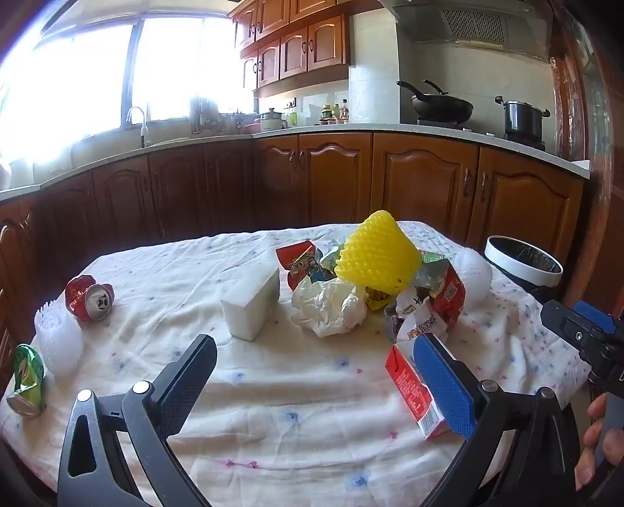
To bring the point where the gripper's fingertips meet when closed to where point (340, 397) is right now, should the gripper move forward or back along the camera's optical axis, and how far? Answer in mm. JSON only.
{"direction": "forward", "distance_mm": 76}

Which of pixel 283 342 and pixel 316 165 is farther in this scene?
pixel 316 165

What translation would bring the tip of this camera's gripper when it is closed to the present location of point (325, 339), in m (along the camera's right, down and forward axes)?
(0.013, 0.053, 0.149)

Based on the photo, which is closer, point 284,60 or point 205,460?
point 205,460

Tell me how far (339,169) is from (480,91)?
1.021 metres

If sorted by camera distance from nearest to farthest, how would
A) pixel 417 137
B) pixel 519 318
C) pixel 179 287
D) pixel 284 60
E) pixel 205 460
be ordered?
1. pixel 205 460
2. pixel 519 318
3. pixel 179 287
4. pixel 417 137
5. pixel 284 60

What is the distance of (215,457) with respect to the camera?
0.145 metres

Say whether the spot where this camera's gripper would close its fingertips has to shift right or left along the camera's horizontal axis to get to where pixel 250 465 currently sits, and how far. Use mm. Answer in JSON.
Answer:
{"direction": "left", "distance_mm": 50}

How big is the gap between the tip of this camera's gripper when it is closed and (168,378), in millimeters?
79

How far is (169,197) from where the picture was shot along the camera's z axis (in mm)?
1204

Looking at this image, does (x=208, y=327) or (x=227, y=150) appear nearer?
(x=208, y=327)

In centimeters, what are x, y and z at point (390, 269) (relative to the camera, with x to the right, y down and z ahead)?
(7.9, 0.6, 25.1)

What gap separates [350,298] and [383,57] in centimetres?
135.8

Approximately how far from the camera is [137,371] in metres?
0.211

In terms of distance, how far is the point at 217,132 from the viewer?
153.4 centimetres

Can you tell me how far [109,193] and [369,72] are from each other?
5.067 feet

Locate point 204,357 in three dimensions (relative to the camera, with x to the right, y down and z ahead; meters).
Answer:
(-0.048, 0.040, 0.094)

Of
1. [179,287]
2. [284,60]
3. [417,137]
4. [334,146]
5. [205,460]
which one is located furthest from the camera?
[284,60]

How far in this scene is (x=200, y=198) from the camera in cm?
135.5

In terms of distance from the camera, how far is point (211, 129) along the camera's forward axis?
1.494m

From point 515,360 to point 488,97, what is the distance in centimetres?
148.0

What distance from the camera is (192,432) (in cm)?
16.1

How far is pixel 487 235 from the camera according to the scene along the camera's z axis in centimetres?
68.3

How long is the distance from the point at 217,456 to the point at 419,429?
0.172 metres

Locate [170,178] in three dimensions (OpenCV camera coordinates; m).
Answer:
(-0.816, -0.483, 1.169)

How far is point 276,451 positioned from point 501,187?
85.5 centimetres

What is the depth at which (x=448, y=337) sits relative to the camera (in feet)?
0.785
